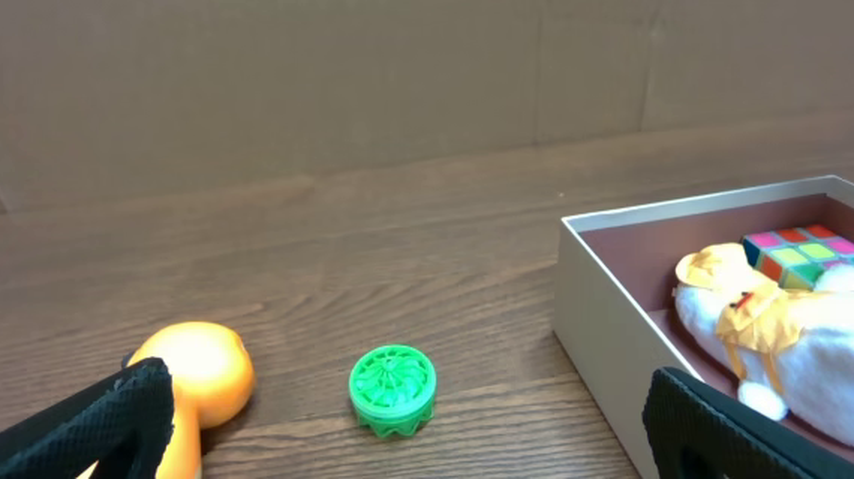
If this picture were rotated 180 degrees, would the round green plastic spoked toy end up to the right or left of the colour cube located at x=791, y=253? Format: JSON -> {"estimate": "right"}
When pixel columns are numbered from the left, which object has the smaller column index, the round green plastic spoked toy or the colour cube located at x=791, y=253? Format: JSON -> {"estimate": "the round green plastic spoked toy"}
